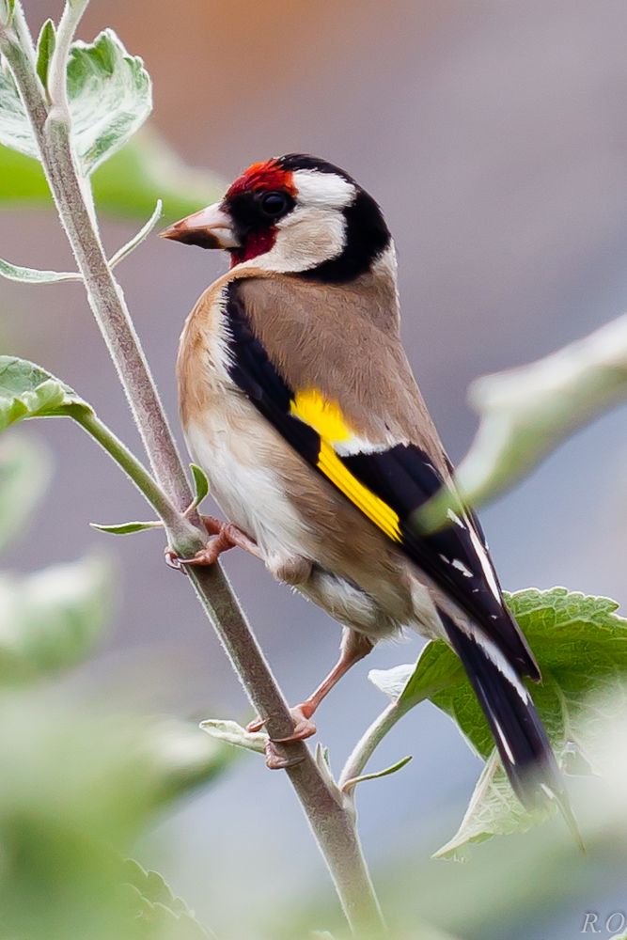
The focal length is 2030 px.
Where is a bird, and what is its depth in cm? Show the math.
Location: (339, 445)
Opposite edges: (231, 186), (523, 802)
Size in pixels = sqrt((523 - 231)^2 + (802 - 186)^2) = 682 px
Physical size: about 11.6 cm
Distance from the camera = focal length * physical size / size in pixels = 2030 * 11.6 / 682 = 34.5 cm
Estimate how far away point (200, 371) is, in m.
0.357
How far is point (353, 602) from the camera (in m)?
0.337
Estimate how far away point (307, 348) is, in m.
0.357
